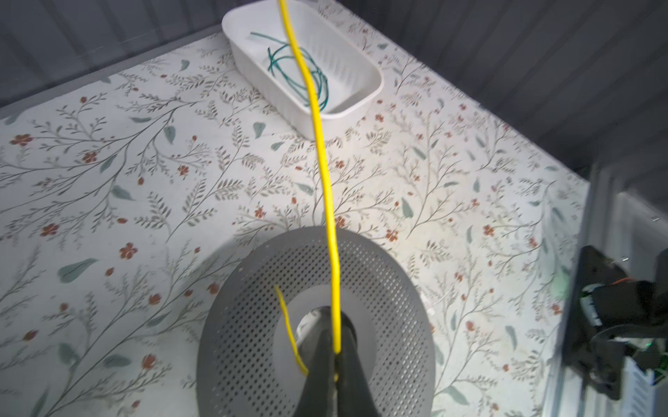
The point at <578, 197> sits 43.6 cm from the camera.
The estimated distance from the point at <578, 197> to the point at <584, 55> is 23.1 cm.
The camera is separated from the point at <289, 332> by 19.7 cm.
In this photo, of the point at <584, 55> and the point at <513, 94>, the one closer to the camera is the point at <584, 55>.
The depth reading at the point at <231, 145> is 33.7 cm.
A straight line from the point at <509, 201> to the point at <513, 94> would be 25.7 cm long.
